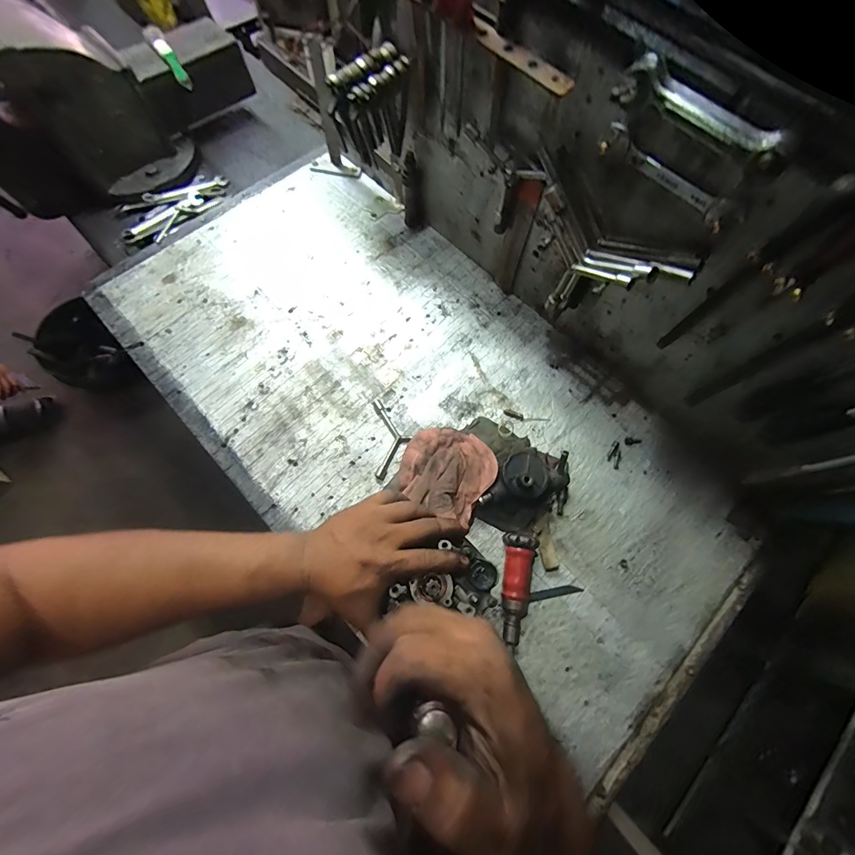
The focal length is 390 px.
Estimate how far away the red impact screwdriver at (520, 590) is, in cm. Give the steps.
Opposite edges: (518, 531), (514, 647)
Actual size parallel to the image plane: about 16.1 cm
Apparent size = sqrt((518 - 514)^2 + (647 - 531)^2) = 116 px
Depth = focal length * actual size / apparent size = 390 * 16.1 / 116 = 54.1 cm
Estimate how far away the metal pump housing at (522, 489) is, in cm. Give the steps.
Opposite edges: (481, 497), (567, 497)
Actual size parallel to the image plane: about 12.8 cm
Apparent size = 567 - 481 = 86 px
Depth = focal length * actual size / apparent size = 390 * 12.8 / 86 = 58.0 cm
